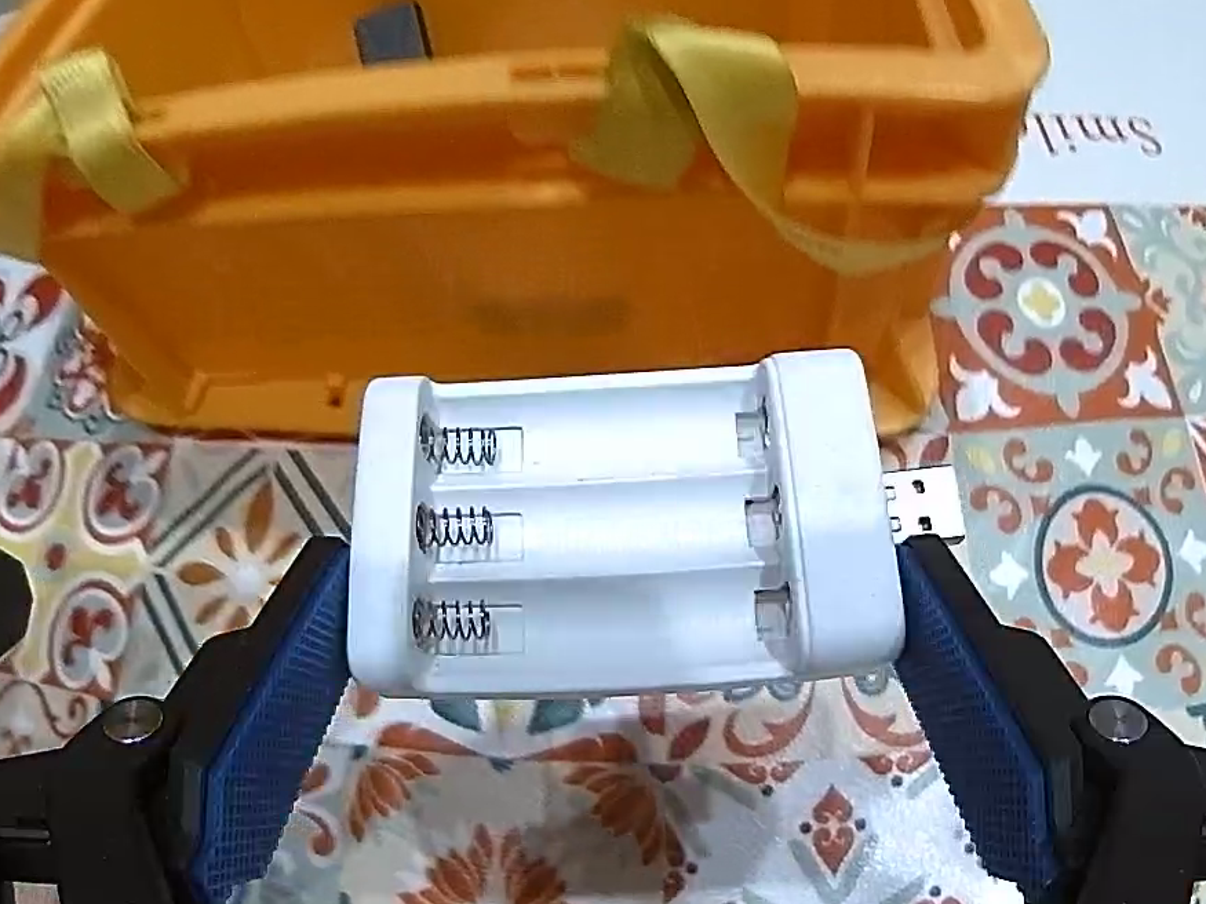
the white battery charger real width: 5cm
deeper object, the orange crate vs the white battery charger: the orange crate
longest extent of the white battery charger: 7cm
